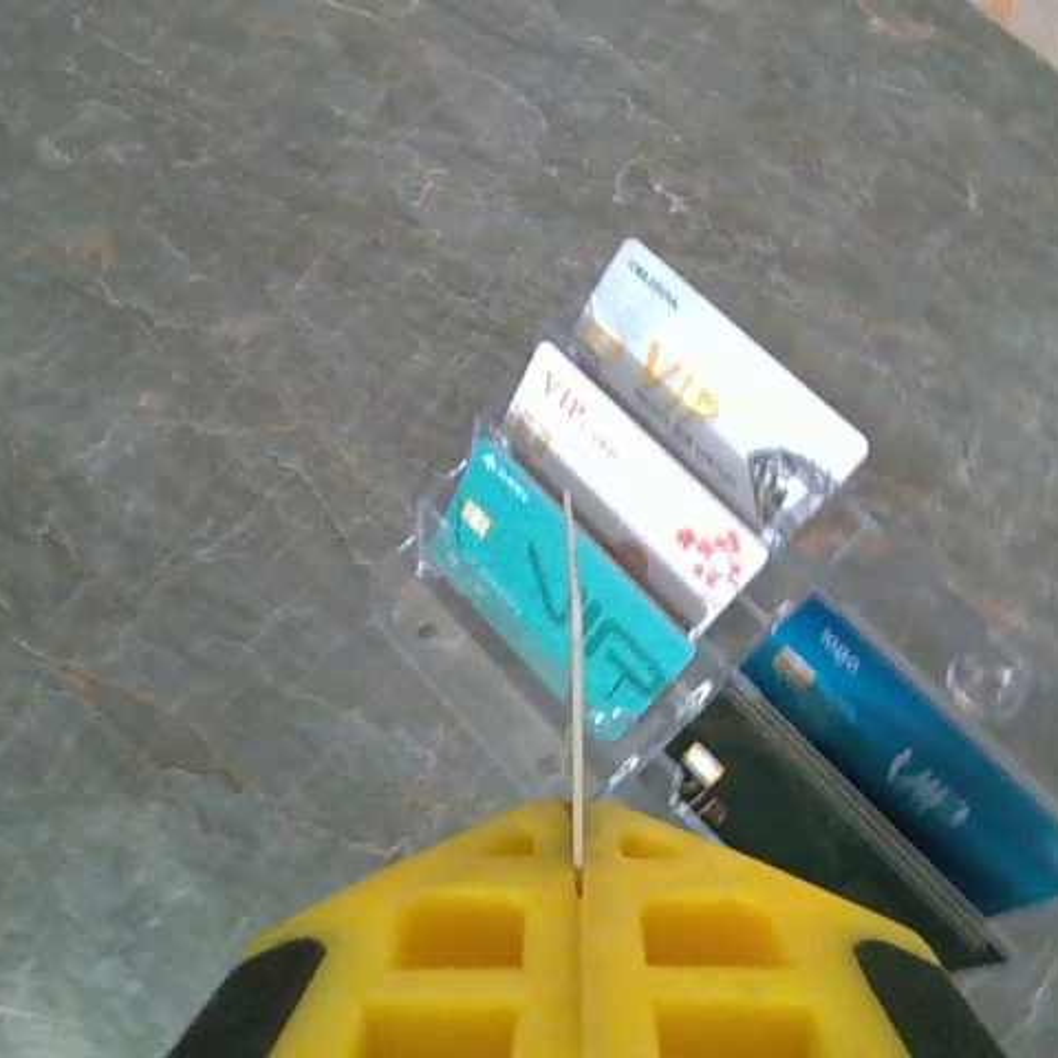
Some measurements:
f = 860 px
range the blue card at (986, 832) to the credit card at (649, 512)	11 cm
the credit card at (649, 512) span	8 cm
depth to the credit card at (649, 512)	23 cm
